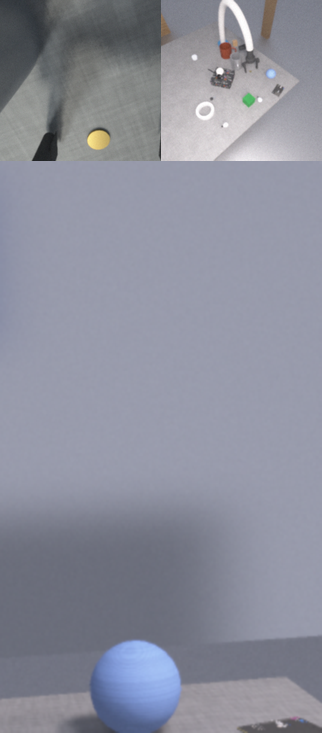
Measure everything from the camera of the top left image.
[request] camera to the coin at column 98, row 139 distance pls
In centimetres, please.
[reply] Its depth is about 15.7cm.
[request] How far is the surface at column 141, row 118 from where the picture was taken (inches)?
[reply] 6.0in from the camera.
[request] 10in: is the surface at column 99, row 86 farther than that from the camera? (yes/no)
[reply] no
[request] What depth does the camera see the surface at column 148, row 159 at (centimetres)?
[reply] It's 16.7cm away.
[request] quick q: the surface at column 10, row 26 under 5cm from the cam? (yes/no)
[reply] no
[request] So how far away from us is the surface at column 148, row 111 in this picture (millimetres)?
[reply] Somewhere near 151mm.
